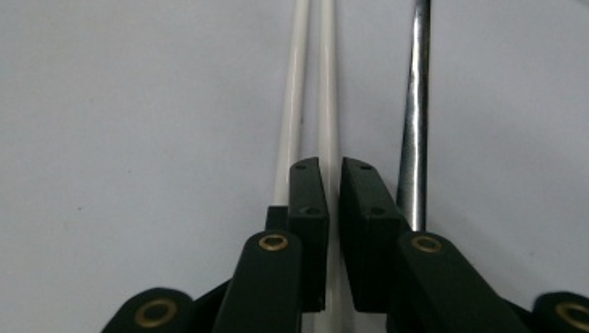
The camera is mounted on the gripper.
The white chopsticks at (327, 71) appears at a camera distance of 125 millimeters.
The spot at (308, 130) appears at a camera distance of 107 millimeters.
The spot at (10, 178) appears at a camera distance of 117 millimeters.
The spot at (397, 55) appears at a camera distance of 128 millimeters.
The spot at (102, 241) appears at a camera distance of 110 millimeters.
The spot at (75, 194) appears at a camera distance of 115 millimeters.
